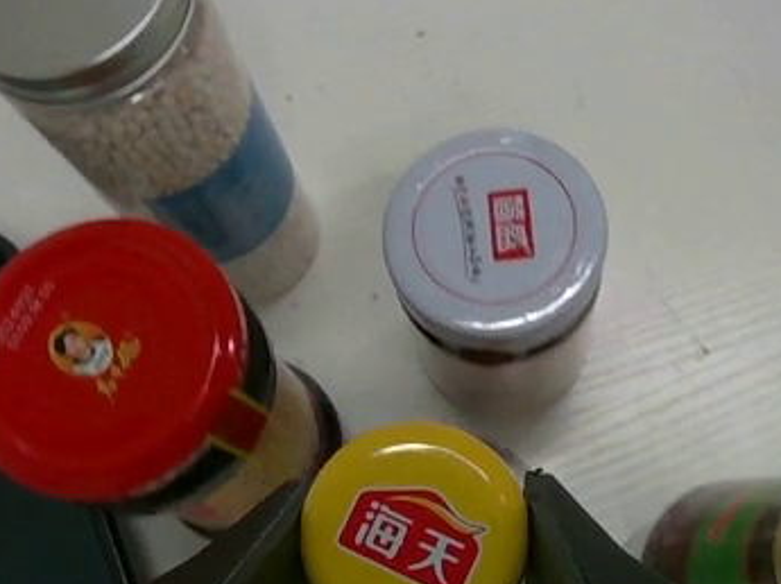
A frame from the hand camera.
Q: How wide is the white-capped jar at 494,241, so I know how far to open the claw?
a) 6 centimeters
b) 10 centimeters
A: a)
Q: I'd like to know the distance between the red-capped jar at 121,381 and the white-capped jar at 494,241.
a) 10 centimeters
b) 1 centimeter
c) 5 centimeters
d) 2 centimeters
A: a)
